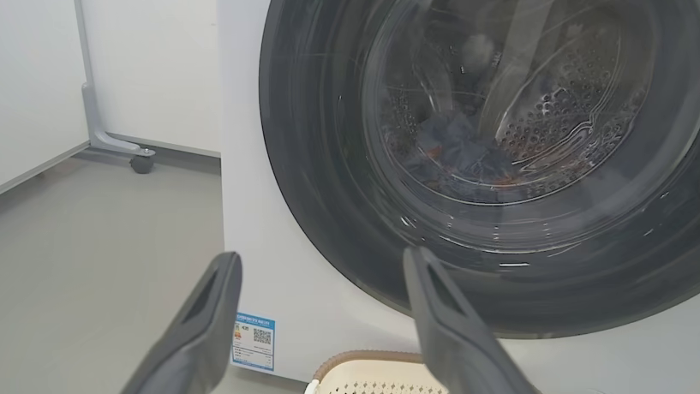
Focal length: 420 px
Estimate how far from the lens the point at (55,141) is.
around 915 millimeters

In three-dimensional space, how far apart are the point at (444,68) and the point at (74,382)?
around 645 millimeters

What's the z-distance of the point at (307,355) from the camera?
around 589 millimeters

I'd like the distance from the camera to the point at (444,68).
around 428 millimeters

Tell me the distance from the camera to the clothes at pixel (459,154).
around 469 millimeters

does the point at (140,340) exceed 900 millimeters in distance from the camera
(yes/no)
no

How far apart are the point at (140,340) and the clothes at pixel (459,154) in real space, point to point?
around 561 millimeters

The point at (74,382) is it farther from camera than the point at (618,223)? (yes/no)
yes

